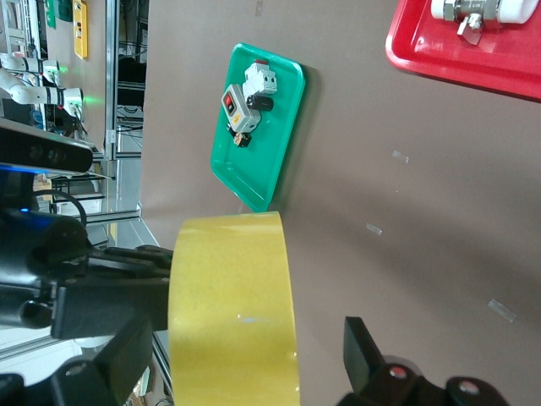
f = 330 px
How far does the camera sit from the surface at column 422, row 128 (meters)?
0.468

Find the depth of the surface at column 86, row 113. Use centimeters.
231.2

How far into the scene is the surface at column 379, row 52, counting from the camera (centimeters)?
50.7

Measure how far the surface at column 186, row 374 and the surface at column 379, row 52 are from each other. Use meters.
0.526

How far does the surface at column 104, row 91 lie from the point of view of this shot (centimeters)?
187.1

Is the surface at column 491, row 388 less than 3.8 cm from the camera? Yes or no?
No.

